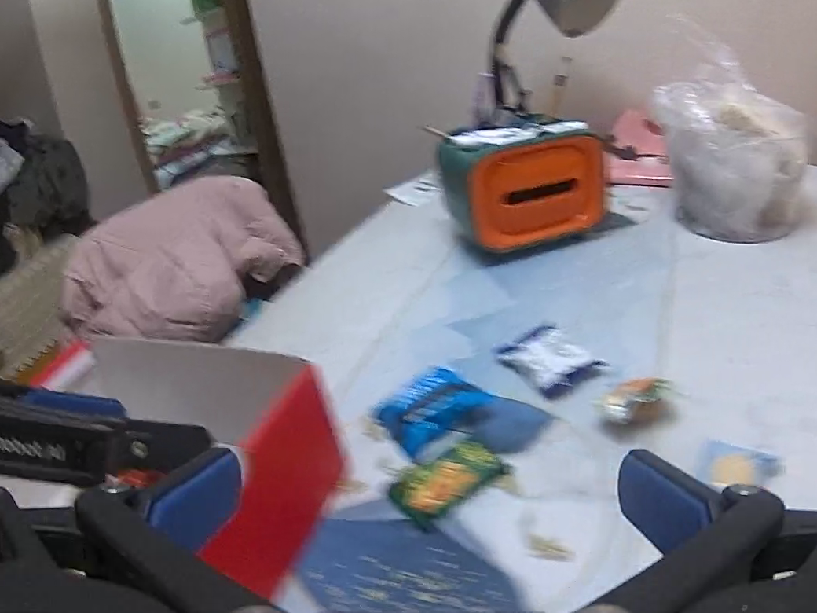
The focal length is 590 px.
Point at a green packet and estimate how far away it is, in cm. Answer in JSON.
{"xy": [425, 493], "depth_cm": 41.3}
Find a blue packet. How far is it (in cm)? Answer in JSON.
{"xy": [437, 404], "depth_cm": 46.8}
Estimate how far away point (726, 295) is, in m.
0.581
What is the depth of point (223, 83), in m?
2.951
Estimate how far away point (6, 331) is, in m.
1.484
